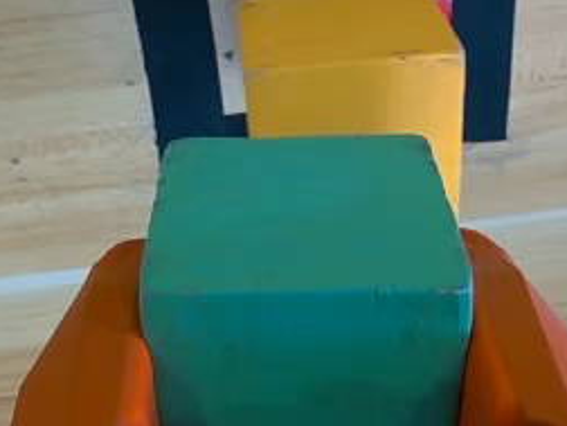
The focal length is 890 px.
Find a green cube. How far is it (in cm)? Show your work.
Location: (304, 294)
Edges: (143, 320), (473, 314)
Apparent size = sqrt((473 - 143)**2 + (320 - 314)**2) = 330 px
True size ~ 4.0 cm
Depth = focal length * true size / apparent size = 890 * 4.0 / 330 = 10.8 cm
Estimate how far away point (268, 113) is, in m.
0.164
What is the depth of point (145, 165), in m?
0.260
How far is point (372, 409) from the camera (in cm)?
11.6
